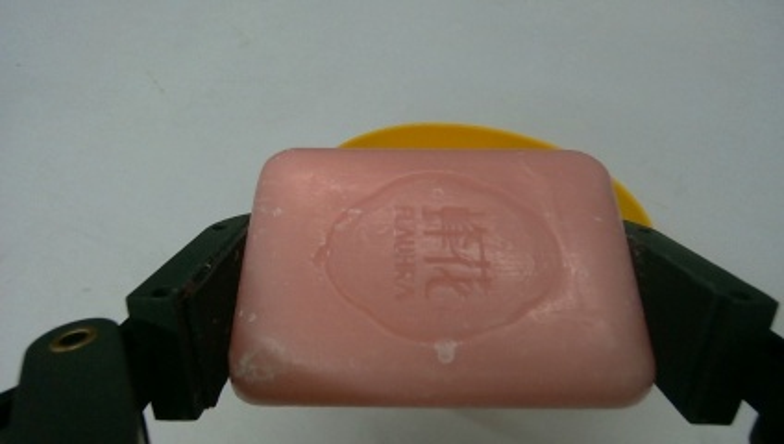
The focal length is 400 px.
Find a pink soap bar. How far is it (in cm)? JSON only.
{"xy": [439, 285], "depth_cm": 7.1}
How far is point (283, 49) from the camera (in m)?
0.297
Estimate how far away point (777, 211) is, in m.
0.188
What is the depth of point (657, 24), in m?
0.256
